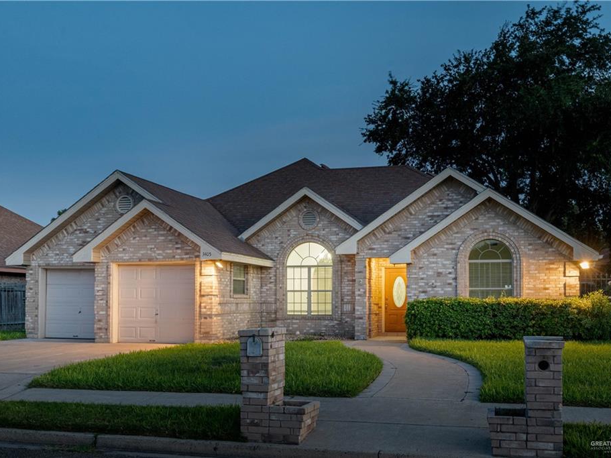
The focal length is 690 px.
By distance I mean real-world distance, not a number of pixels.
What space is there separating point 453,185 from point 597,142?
27.9ft

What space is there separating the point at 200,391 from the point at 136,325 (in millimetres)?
9926

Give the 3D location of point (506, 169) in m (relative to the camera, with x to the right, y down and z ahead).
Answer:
(10.06, -2.95, 34.55)

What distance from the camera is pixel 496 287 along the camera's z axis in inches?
795

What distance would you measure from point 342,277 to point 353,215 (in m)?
2.54

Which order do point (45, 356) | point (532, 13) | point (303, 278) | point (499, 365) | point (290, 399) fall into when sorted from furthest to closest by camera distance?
point (532, 13), point (303, 278), point (45, 356), point (499, 365), point (290, 399)

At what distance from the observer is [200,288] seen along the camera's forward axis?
19.8m

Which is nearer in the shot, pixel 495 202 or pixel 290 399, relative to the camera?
pixel 290 399

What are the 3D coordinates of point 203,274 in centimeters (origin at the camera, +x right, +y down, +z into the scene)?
(-291, 130, 1978)

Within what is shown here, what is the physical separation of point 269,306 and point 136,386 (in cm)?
1187

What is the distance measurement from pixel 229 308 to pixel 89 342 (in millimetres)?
4410

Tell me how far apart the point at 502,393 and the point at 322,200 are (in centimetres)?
1322

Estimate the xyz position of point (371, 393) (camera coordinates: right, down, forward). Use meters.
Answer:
(1.08, 2.67, 11.24)

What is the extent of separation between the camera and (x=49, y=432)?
897cm

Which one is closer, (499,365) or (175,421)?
(175,421)

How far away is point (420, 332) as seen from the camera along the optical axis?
63.8 ft

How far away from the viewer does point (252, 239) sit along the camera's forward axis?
24.0 m

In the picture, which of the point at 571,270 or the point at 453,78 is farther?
the point at 453,78

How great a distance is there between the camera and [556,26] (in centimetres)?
3376

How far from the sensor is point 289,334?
75.9 ft

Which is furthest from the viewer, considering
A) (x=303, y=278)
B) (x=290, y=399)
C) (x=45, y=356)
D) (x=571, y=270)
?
(x=303, y=278)

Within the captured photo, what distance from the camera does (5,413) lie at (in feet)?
32.1

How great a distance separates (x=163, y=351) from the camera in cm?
1647
